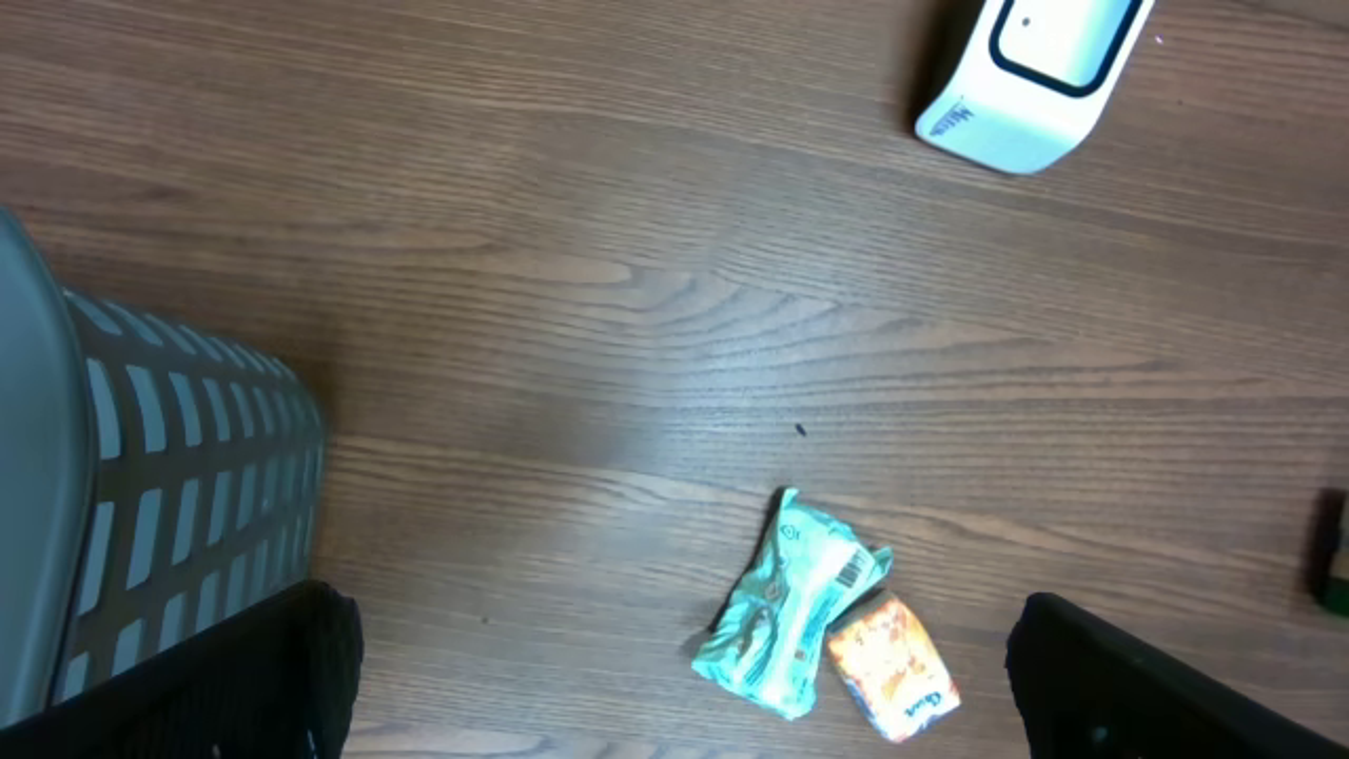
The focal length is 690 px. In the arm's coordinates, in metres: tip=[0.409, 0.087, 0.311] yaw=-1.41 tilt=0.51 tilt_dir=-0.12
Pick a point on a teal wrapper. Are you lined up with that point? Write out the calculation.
Teal wrapper: at (791, 635)
Going straight down, the gripper lands at: (597, 453)
Gap right in the picture: about 0.109 m
Gap up in the picture: about -0.102 m
Picture right, in the arm's axes = (cos(yaw), sin(yaw)) = (cos(-1.41), sin(-1.41)) = (0.160, -0.987)
Picture up, in the arm's axes = (-sin(yaw), cos(yaw)) = (0.987, 0.160)
Move = gap right * picture right + gap up * picture up = 0.109 * (0.160, -0.987) + (-0.102) * (0.987, 0.160) = (-0.083, -0.124) m
Target = tip + move = (0.409, 0.087) + (-0.083, -0.124) = (0.326, -0.037) m
Distance to move = sqrt((-0.083)^2 + (-0.124)^2) = 0.149 m
Lined up (within 0.02 m)? 0.149 >= 0.02, so no
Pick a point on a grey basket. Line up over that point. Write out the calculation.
Grey basket: at (127, 507)
Going straight down, the gripper lands at: (597, 453)
Gap right in the picture: about -0.127 m
Gap up in the picture: about 0.002 m
Picture right, in the arm's axes = (cos(yaw), sin(yaw)) = (cos(-1.41), sin(-1.41)) = (0.160, -0.987)
Picture up, in the arm's axes = (-sin(yaw), cos(yaw)) = (0.987, 0.160)
Move = gap right * picture right + gap up * picture up = -0.127 * (0.160, -0.987) + 0.002 * (0.987, 0.160) = (-0.018, 0.126) m
Target = tip + move = (0.409, 0.087) + (-0.018, 0.126) = (0.391, 0.213) m
Distance to move = sqrt((-0.018)^2 + 0.126^2) = 0.127 m
Lined up before the move (within 0.02 m)? 0.127 >= 0.02, so no
